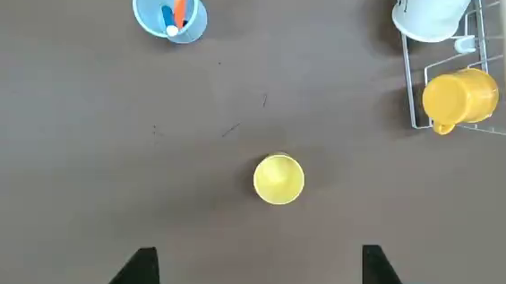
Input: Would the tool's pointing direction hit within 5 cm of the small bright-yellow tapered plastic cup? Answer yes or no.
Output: No.
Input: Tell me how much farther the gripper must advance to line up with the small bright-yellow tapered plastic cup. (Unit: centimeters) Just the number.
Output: 40.9
